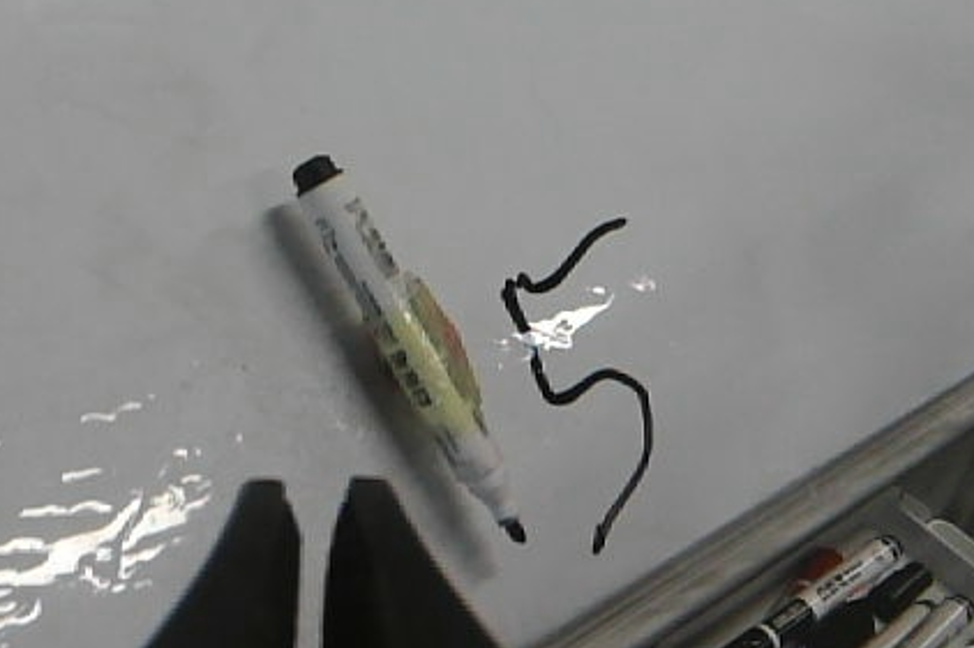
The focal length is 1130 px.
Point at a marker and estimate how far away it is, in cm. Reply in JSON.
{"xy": [418, 340], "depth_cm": 32.4}
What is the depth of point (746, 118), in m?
0.45
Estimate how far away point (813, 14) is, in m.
0.48
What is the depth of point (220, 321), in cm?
31.9
